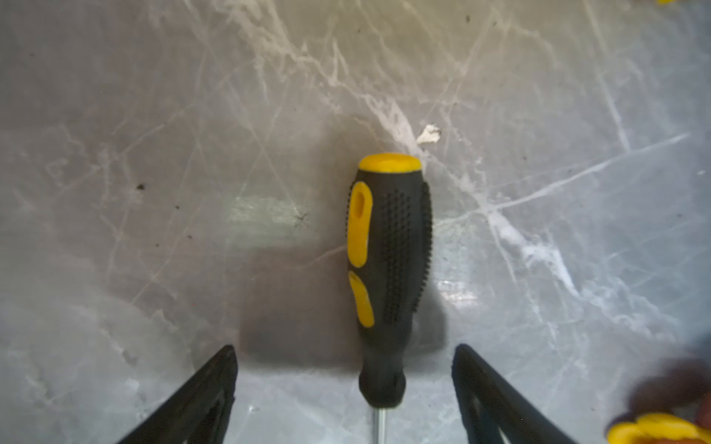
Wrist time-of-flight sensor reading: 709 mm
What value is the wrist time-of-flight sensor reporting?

709 mm

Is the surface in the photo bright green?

No, the surface is grey with white veins.

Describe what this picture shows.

A screwdriver with a black and yellow handle lies on a grey marbled surface, with two dark gripper fingers at the bottom edge and part of some yellow and reddish objects in the lower right corner.

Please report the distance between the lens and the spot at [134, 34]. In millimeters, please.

77 mm

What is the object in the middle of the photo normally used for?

Turning screws

